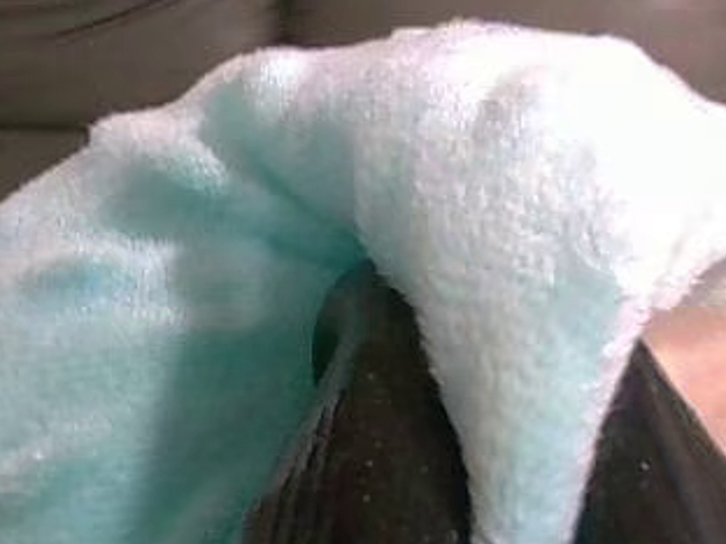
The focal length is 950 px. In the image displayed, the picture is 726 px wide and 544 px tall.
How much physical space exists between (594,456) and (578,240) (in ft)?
0.05

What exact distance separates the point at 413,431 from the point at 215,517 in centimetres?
4.2

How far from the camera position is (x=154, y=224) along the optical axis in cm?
12.2

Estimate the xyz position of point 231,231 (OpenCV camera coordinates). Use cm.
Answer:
(-1.6, -0.5, 11.7)

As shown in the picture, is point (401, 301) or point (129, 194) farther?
point (129, 194)

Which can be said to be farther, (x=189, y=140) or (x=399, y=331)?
(x=189, y=140)

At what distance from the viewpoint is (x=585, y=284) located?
0.214 feet

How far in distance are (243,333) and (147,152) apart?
0.106ft

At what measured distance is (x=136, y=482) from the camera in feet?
0.33

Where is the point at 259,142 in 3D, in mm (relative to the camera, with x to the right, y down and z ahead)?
(-12, -16, 116)

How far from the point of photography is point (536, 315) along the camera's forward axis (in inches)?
2.56

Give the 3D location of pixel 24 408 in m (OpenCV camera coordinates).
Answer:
(-0.037, 0.015, 0.107)

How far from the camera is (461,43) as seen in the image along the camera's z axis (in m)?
0.10

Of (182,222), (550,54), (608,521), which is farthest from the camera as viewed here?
(182,222)

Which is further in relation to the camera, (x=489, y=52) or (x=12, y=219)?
(x=12, y=219)

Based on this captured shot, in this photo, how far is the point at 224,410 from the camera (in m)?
0.11

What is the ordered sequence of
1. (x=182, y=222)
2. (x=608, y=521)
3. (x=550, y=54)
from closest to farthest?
1. (x=608, y=521)
2. (x=550, y=54)
3. (x=182, y=222)

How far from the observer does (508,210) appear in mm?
70

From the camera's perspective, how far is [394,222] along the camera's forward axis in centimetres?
8.0

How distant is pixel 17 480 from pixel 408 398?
53mm

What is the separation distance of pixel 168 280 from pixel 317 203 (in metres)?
0.02

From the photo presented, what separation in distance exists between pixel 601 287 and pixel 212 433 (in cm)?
5.4

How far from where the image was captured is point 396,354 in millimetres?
70
